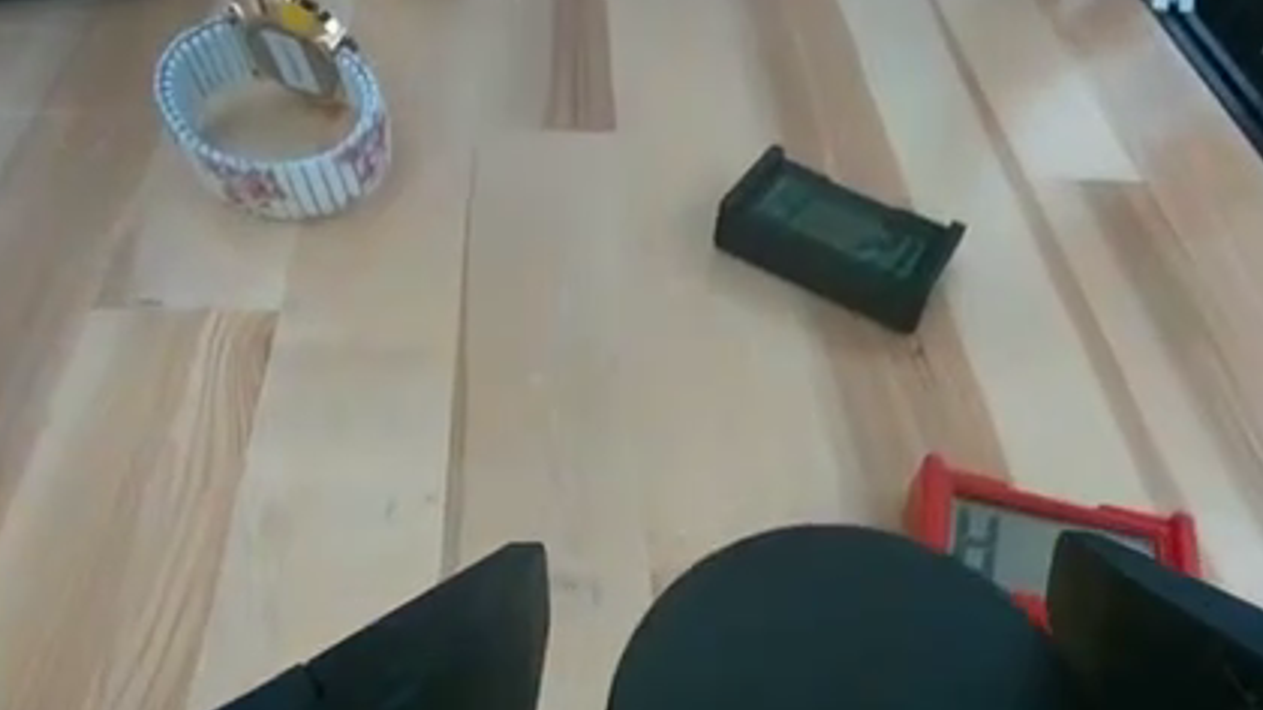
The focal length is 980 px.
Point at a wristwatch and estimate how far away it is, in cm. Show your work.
Pixel: (278, 40)
Opposite edges: (196, 167), (358, 54)
Apparent span = sqrt((358 - 196)**2 + (167 - 54)**2) = 198 px
Physical span ~ 5.4 cm
Distance = focal length * physical span / apparent span = 980 * 5.4 / 198 = 26.7 cm
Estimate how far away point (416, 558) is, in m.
0.205
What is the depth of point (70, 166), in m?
0.266
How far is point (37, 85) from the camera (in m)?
0.286
